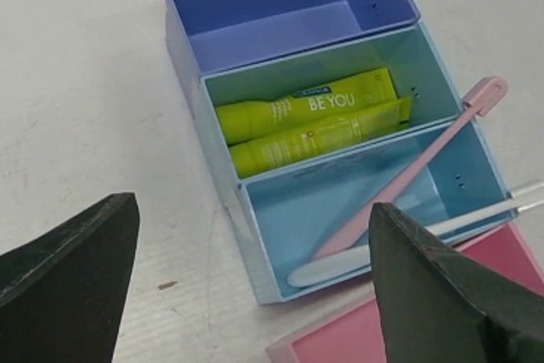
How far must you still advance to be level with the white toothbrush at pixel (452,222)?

12 cm

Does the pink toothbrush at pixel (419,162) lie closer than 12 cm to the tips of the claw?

no

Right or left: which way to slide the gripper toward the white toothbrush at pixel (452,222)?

right

